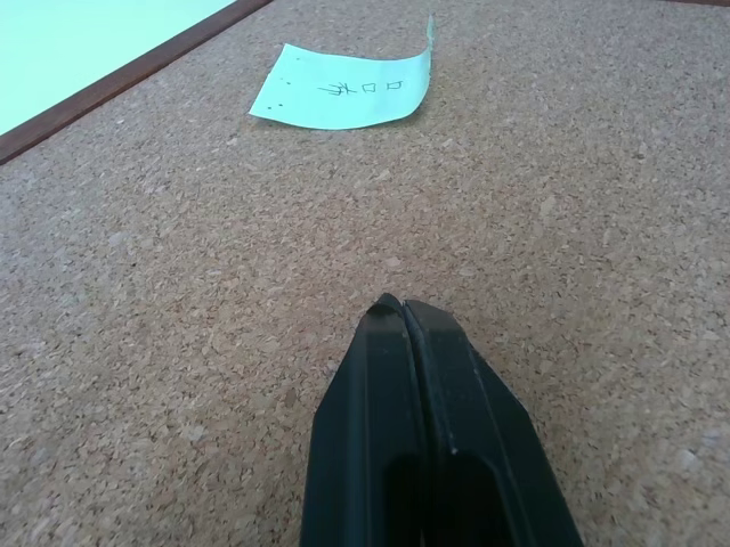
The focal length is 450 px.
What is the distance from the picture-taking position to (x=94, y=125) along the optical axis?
184mm

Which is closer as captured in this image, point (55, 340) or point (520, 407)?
point (520, 407)

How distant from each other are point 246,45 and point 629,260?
192mm

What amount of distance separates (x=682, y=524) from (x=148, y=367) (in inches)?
4.42

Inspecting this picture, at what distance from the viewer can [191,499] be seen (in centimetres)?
8.8

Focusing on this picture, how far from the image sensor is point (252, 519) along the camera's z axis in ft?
0.28

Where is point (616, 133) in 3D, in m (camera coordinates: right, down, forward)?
(0.078, -0.045, 0.139)

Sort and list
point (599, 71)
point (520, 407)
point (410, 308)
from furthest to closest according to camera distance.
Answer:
point (599, 71) → point (410, 308) → point (520, 407)

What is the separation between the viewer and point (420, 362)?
7.6 centimetres

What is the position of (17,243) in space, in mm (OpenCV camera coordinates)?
(-112, -11, 143)

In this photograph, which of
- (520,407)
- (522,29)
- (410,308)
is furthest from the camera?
(522,29)

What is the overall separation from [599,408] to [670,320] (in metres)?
0.03

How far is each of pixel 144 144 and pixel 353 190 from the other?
3.53 inches

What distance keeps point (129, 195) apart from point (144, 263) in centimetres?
3.6

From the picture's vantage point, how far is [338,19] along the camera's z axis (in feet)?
0.71

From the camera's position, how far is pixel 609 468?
8.2 cm

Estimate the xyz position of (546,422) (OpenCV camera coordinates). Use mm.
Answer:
(36, 29, 89)

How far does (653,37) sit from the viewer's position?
0.17 meters

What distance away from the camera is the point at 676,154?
0.13 m

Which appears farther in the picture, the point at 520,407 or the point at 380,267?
the point at 380,267

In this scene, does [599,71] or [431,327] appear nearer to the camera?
[431,327]

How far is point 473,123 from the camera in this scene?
15.1 centimetres

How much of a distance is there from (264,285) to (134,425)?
0.144 ft
